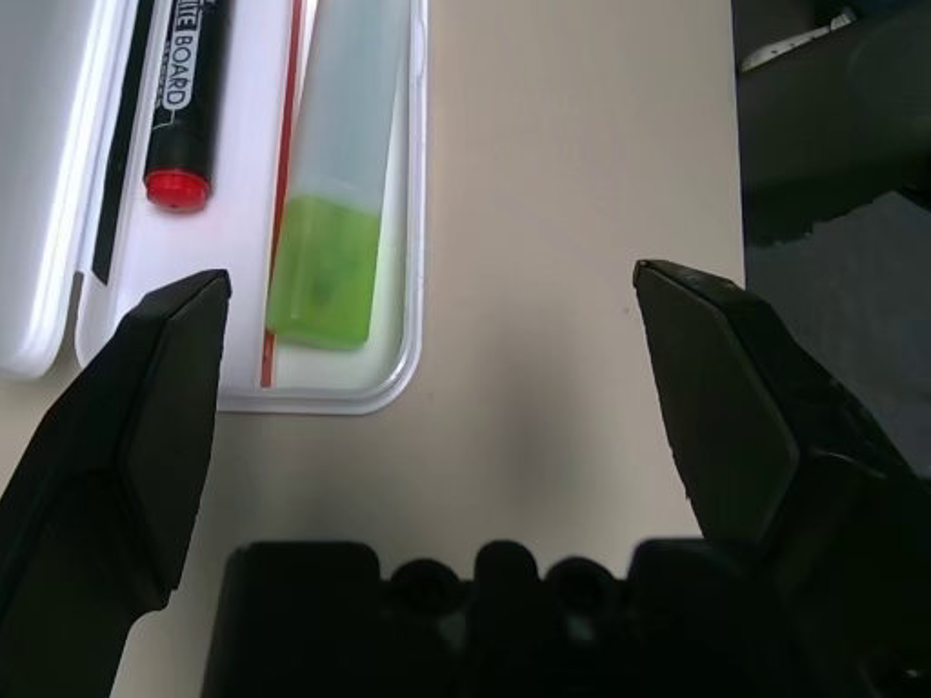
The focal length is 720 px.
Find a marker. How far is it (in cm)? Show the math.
Position in the image: (179, 171)
Opposite edges: (169, 28), (227, 35)
Size in pixels = sqrt((227 - 169)**2 + (35 - 28)**2) = 58 px
Physical size ~ 1.6 cm
Distance from the camera = focal length * physical size / size in pixels = 720 * 1.6 / 58 = 19.9 cm
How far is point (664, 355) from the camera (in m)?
0.11
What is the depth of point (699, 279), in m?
0.11
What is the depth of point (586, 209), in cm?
20.1
